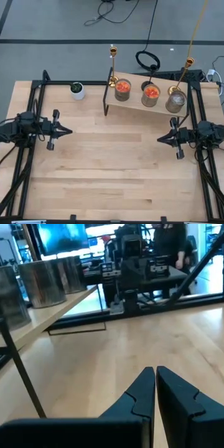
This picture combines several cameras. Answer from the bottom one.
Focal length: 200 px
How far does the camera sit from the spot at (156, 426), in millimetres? Roughly 277 mm.
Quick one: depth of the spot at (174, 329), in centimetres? Roughly 56.6 cm.
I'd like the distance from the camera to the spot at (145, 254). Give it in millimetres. Roughly 534 mm.
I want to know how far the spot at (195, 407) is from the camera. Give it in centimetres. Roughly 6.0 cm.
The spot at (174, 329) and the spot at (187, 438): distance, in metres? Roughly 0.536 m.
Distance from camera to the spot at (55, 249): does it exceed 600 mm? Yes.
